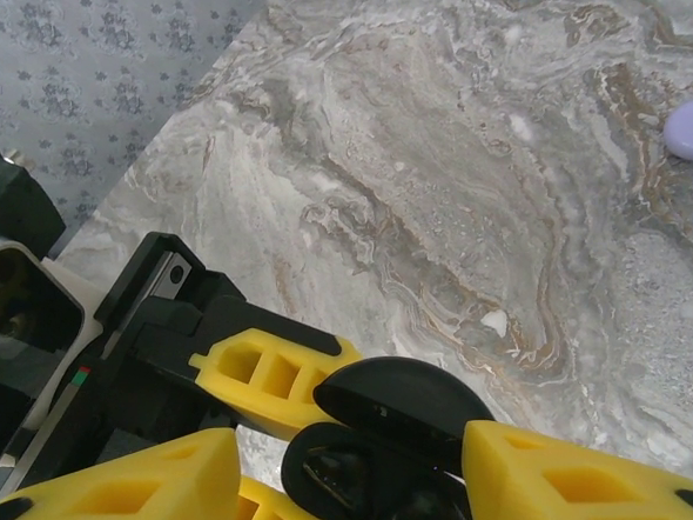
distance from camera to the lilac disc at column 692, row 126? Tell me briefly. Somewhere near 13.0 inches.
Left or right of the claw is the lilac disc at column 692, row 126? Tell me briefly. Pretty sure it's right.
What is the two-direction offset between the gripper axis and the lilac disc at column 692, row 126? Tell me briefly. Go 9.9 inches to the right and 1.0 inches up.
